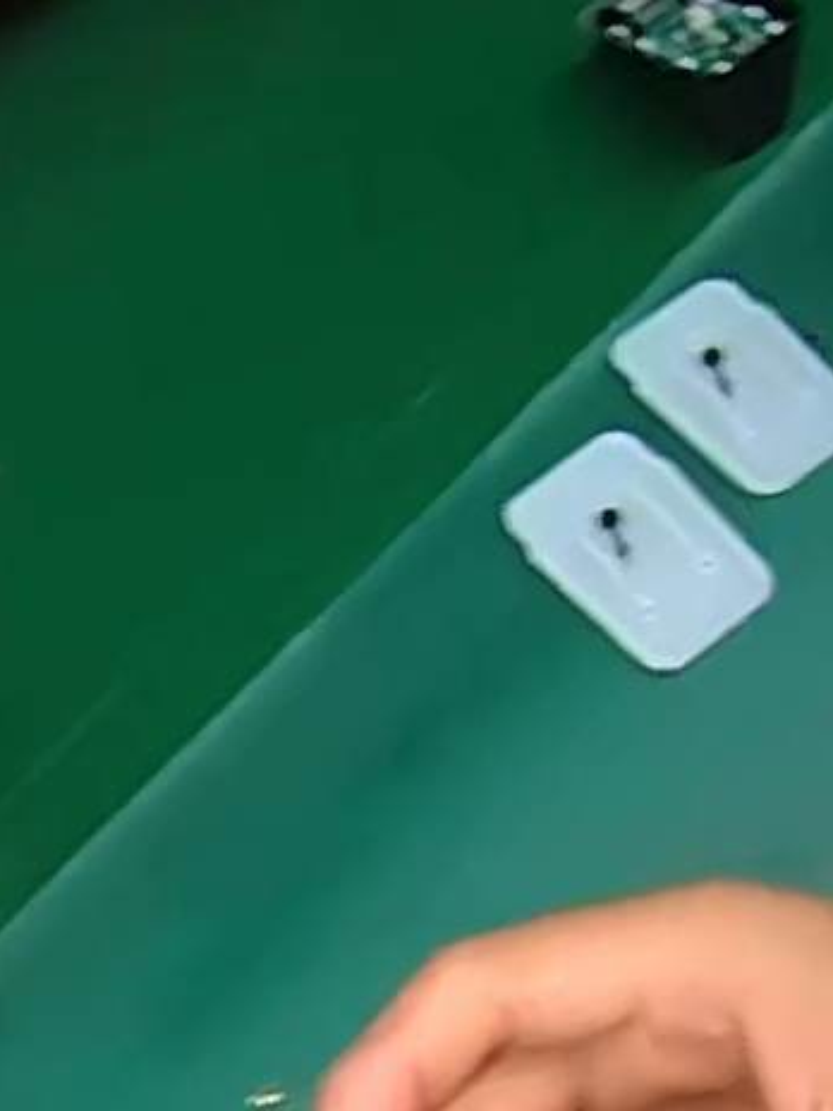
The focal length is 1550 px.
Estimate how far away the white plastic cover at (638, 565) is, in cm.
41.5
